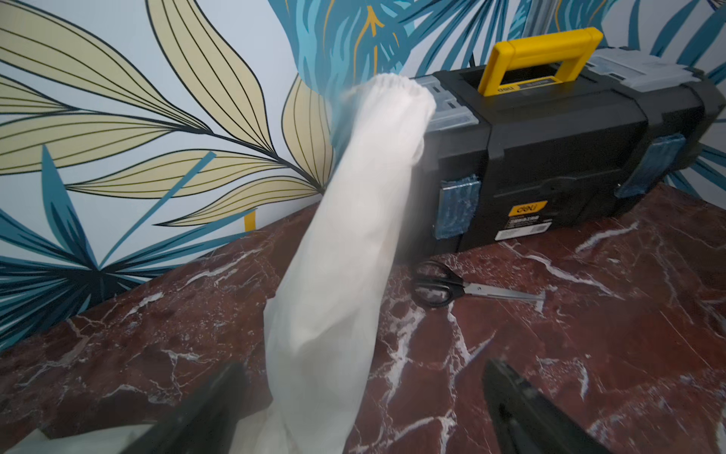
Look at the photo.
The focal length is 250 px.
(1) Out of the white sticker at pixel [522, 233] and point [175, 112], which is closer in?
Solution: point [175, 112]
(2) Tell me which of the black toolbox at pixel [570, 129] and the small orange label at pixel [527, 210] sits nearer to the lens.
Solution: black toolbox
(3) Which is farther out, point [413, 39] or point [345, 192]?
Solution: point [413, 39]
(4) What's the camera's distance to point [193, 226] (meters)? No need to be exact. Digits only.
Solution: 0.40
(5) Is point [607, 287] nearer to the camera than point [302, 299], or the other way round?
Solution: point [302, 299]
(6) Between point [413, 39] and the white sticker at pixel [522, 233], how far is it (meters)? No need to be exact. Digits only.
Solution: 0.35
